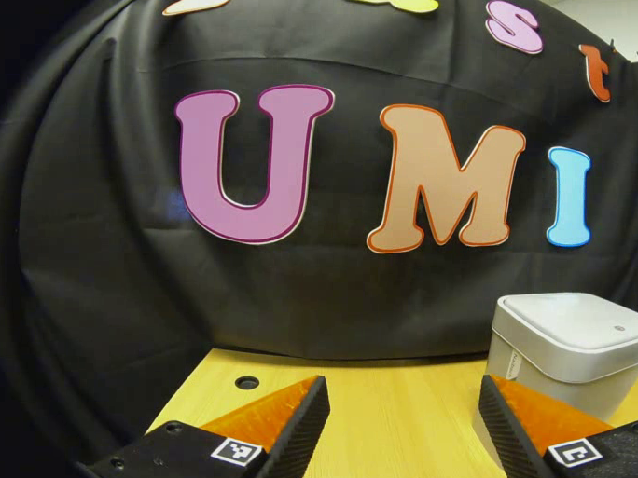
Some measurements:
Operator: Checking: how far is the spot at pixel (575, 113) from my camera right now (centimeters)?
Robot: Approx. 47.2 cm
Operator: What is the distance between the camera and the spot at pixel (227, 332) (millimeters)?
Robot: Approx. 617 mm
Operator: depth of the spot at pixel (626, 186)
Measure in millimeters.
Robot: Approx. 459 mm
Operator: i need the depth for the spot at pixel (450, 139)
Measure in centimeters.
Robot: Approx. 48.8 cm
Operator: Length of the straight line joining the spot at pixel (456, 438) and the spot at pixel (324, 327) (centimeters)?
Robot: Approx. 35.5 cm
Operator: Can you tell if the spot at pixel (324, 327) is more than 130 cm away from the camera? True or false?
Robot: False
